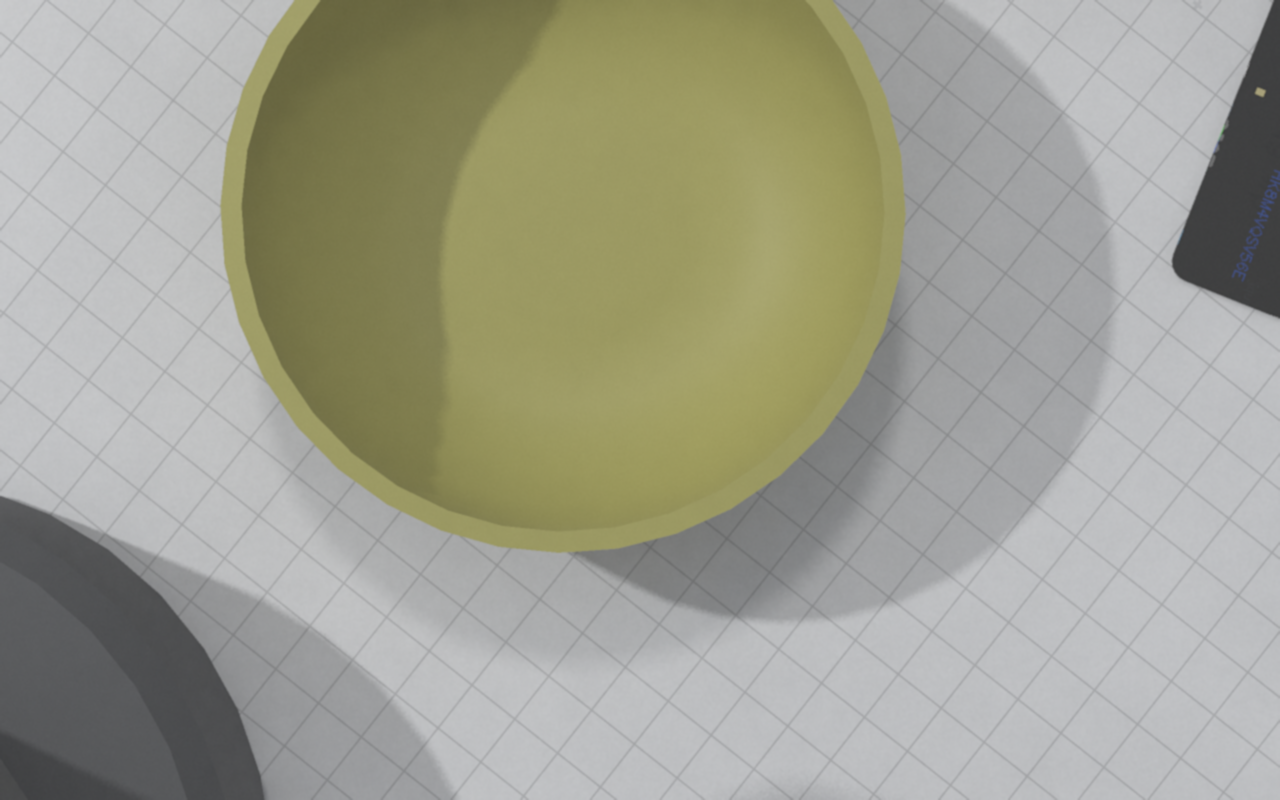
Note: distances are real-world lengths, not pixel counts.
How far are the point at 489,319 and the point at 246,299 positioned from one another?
0.041 m

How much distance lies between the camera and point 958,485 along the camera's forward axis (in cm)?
33.5

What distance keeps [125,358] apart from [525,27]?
0.261 feet

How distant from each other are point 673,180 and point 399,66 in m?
0.045

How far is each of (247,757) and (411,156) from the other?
0.307ft

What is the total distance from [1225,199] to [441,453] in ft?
0.414

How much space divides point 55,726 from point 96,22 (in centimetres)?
11.0

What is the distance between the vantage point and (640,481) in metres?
0.320

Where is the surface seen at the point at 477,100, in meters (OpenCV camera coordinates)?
(-0.025, -0.046, 0.332)

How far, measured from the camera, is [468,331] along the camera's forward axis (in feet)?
1.087

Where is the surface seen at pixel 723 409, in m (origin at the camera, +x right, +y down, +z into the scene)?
(0.012, 0.001, 0.325)

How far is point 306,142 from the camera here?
0.322 meters

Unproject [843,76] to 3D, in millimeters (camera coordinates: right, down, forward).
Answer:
(29, -46, 312)

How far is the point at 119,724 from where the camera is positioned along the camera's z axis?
0.981 feet

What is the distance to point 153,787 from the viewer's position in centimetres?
29.9

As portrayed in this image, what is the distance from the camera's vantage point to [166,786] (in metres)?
0.299

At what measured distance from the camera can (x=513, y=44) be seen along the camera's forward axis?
331mm

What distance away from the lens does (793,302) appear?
1.068ft
